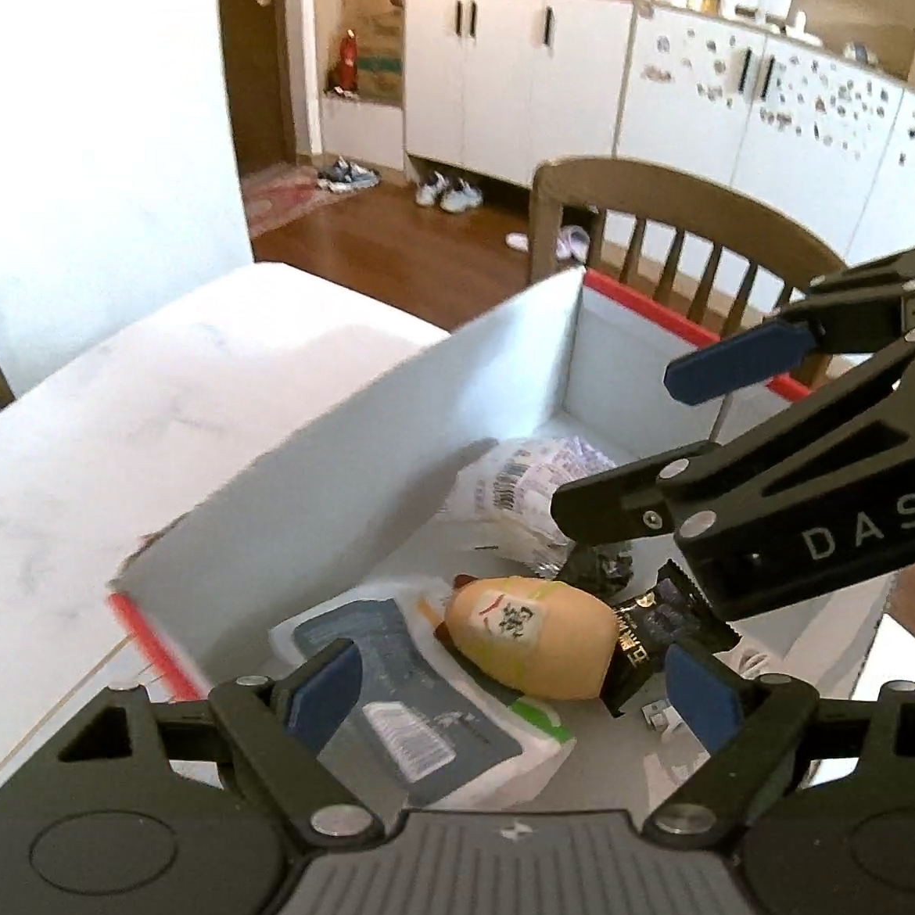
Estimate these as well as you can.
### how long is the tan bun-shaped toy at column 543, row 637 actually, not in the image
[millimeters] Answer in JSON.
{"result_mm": 71}

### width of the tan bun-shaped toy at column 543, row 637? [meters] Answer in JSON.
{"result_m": 0.046}

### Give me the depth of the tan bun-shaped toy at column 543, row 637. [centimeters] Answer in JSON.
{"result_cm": 22.5}

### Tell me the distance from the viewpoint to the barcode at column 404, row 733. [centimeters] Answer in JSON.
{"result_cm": 19.3}

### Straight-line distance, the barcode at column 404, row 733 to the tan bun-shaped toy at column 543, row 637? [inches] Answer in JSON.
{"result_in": 2.6}

